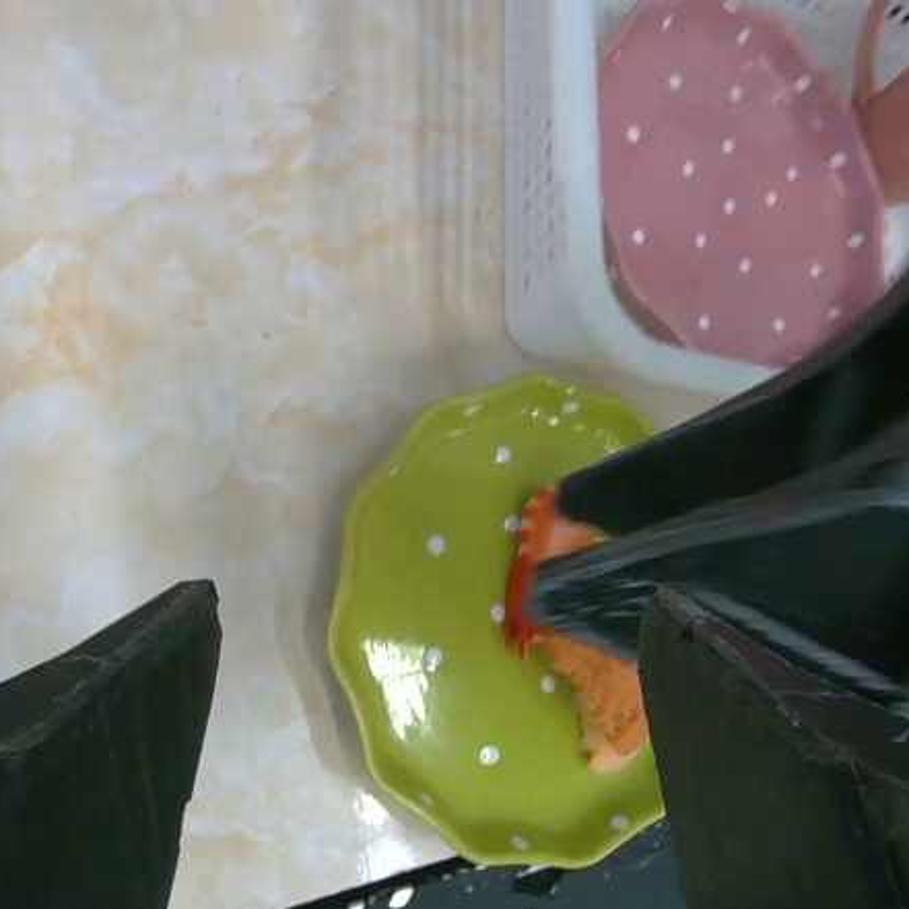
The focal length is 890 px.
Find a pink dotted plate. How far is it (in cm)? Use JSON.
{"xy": [743, 207], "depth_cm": 43.9}
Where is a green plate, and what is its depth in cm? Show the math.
Location: (468, 726)
Edge pixels: (487, 391), (500, 865)
Span in pixels = √((500 - 487)² + (865 - 391)²) = 474 px
True span ≈ 18.2 cm
Depth = focal length × true span / span in pixels = 890 × 18.2 / 474 = 34.2 cm
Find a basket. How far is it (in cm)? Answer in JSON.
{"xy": [571, 324], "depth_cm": 29.2}
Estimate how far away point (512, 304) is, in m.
0.364
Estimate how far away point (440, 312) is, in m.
0.374
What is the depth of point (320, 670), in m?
0.335
